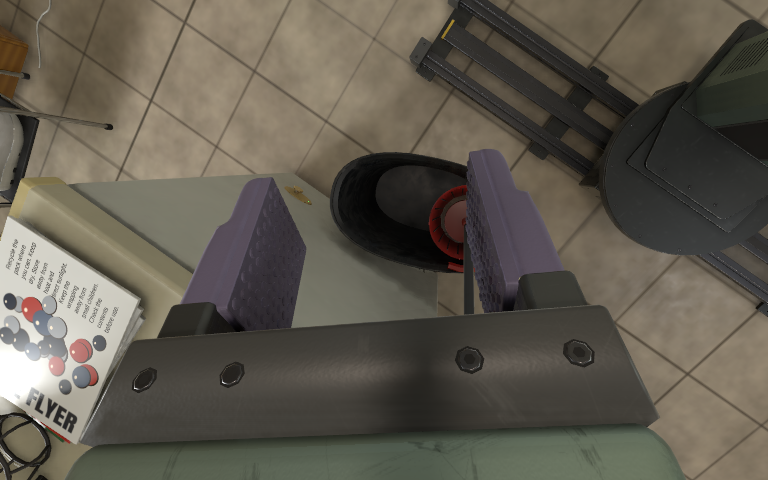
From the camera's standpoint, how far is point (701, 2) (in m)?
1.01

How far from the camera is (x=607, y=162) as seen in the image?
917 millimetres

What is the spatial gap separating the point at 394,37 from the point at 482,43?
0.919 ft

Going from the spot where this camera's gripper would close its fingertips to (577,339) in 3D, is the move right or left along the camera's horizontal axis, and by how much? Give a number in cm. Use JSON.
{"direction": "right", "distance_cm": 3.5}

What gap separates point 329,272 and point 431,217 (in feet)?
0.99

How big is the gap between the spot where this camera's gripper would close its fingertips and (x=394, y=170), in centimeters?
113.0

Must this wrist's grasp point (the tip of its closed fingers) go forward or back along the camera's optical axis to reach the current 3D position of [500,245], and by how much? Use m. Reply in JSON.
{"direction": "back", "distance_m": 0.045}

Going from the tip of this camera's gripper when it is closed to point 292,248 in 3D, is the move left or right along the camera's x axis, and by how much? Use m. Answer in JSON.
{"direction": "left", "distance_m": 0.031}

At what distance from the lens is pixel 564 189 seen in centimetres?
116.8

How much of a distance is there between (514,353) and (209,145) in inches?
58.29

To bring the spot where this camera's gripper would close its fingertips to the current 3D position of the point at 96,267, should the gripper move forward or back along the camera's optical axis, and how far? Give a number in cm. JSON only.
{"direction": "forward", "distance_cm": 33.4}

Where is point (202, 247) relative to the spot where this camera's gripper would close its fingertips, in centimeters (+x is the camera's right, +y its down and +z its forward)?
(-28.8, 2.5, 43.9)

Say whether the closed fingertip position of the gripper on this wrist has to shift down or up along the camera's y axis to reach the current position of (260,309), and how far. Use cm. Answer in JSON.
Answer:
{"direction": "down", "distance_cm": 3.2}

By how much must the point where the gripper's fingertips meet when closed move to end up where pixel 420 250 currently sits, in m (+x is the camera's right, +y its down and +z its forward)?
(0.107, 0.043, 0.892)

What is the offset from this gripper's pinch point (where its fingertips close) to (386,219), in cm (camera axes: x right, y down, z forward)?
(1.1, -5.8, 109.5)

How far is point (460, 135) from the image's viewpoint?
3.883 feet

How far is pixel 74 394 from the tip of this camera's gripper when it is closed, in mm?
608

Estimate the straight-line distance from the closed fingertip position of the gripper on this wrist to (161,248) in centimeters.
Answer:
50.0

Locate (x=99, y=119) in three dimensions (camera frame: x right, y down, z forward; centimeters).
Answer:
(-109.8, -46.5, 137.3)

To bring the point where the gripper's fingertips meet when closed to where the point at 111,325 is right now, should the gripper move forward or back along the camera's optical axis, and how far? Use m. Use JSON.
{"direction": "forward", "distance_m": 0.331}
